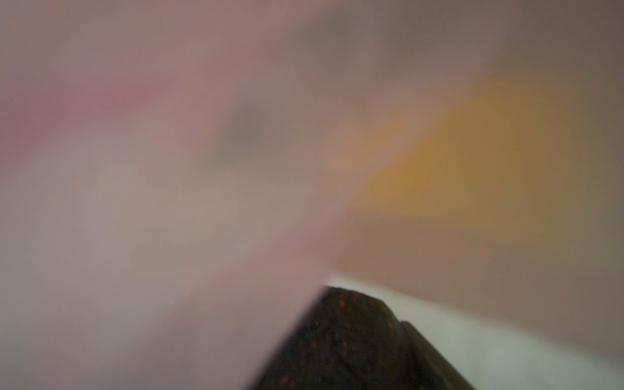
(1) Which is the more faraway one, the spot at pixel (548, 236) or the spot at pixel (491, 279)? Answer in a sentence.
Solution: In this photo, of the spot at pixel (548, 236) and the spot at pixel (491, 279), the more distant one is the spot at pixel (491, 279).
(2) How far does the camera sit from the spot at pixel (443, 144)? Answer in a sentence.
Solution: Along the camera's viewing axis, the spot at pixel (443, 144) is 12.2 cm out.
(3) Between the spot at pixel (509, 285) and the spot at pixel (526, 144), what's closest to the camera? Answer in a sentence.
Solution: In the comparison between the spot at pixel (509, 285) and the spot at pixel (526, 144), the closer to the camera is the spot at pixel (526, 144).
